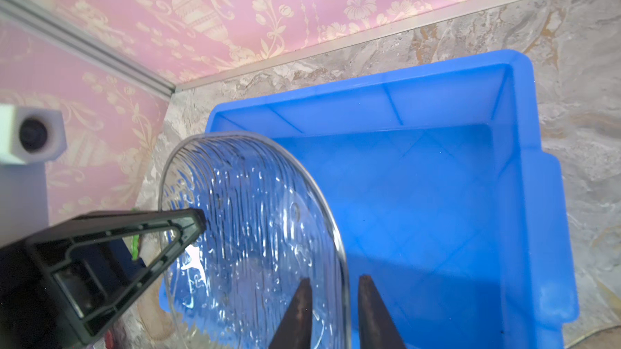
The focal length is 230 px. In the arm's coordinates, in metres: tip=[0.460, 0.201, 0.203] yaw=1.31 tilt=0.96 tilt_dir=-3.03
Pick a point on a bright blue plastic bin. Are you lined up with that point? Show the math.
Bright blue plastic bin: at (417, 144)
Where the gripper would land, going straight down: (410, 272)
Error right in the image: about 0.025 m
Error up in the image: about 0.129 m
Image right, in the arm's axes = (cos(yaw), sin(yaw)) = (cos(1.31), sin(1.31)) = (0.258, 0.966)
Image up, in the arm's axes = (-sin(yaw), cos(yaw)) = (-0.966, 0.258)
Move = error right * image right + error up * image up = 0.025 * (0.258, 0.966) + 0.129 * (-0.966, 0.258) = (-0.118, 0.057) m
Goal = tip + move = (0.460, 0.201) + (-0.118, 0.057) = (0.342, 0.258) m
Length of the move = sqrt((-0.118)^2 + 0.057^2) = 0.131 m
Lined up (within 0.02 m)? 0.131 >= 0.02, so no
